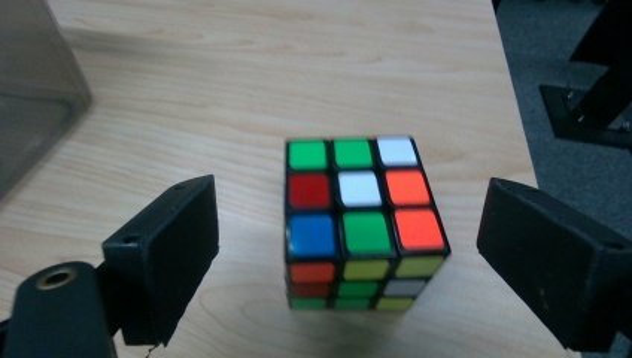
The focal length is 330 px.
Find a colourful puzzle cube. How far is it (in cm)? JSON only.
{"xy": [367, 248], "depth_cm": 10.7}
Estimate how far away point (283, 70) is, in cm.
26.7
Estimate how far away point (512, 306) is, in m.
0.150
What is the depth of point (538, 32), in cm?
154.0
